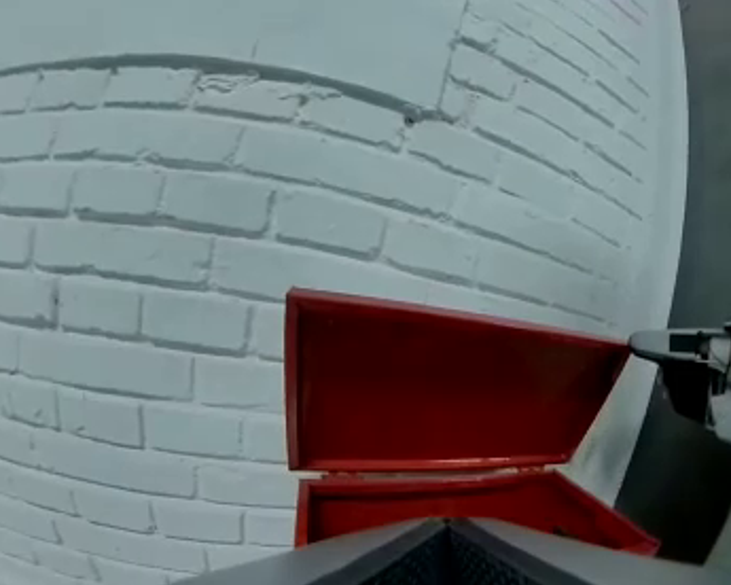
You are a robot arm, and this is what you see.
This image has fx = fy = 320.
[INFO] greater camera distance (the point at column 335, row 441, the point at column 556, row 187): the point at column 556, row 187
[INFO] the lid at pixel column 446, row 391 camera range: 27.2 cm
[INFO] the point at column 136, row 223 depth from viewpoint: 32.5 cm
